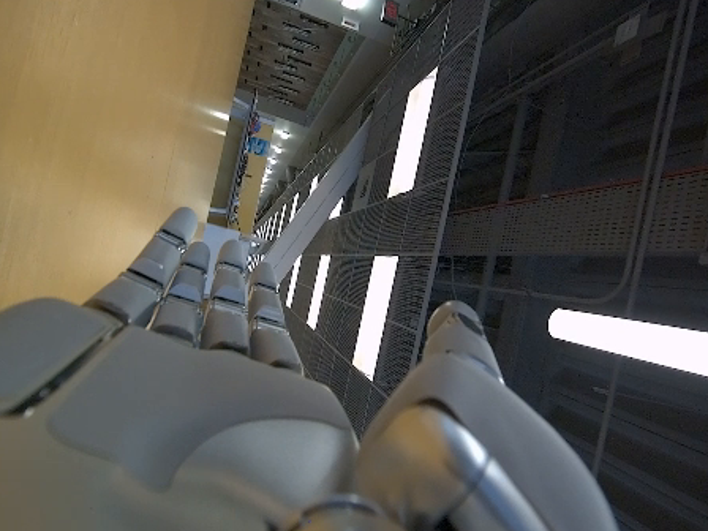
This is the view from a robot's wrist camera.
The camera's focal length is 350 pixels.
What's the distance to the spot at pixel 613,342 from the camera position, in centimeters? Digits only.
174
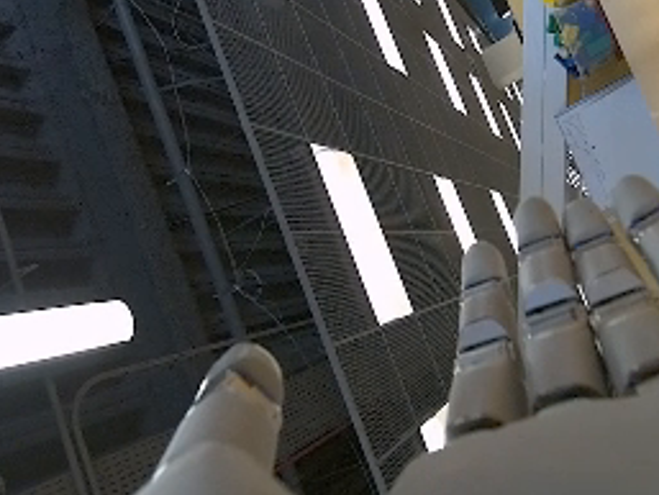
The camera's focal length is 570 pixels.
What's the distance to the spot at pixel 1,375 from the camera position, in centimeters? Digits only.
180
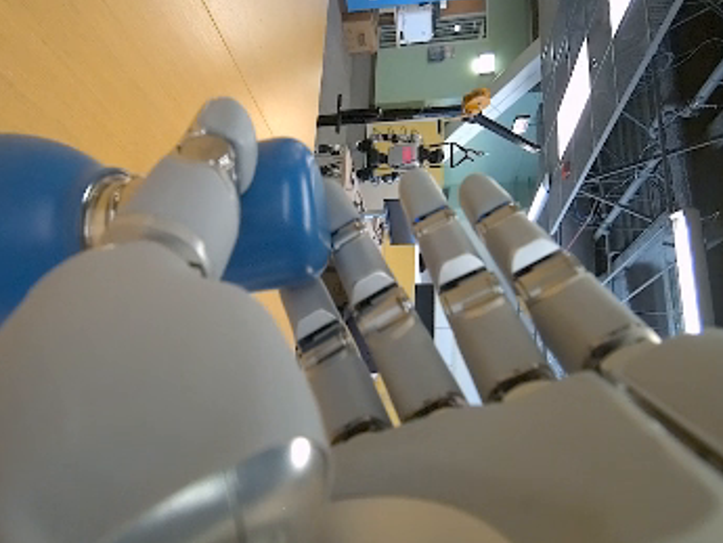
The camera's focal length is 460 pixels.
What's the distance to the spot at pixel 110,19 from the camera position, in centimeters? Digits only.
44
